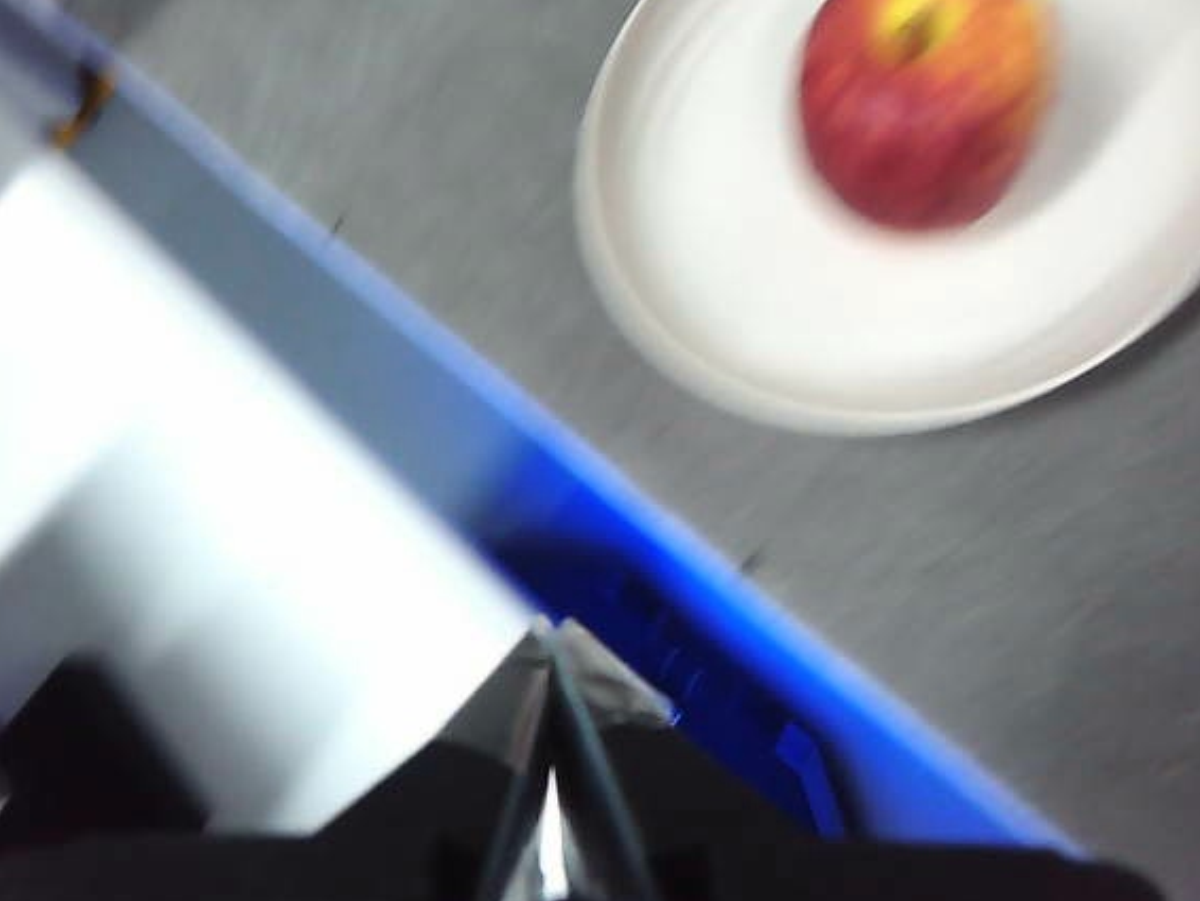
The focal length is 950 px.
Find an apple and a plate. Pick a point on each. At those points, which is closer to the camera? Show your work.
Apple: pixel (921, 90), depth ≈ 25.1 cm
Plate: pixel (751, 280), depth ≈ 32.5 cm
Compare the depths: 25.1 < 32.5
Answer: apple
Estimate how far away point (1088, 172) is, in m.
0.297
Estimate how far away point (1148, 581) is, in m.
0.268
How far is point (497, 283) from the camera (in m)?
0.361
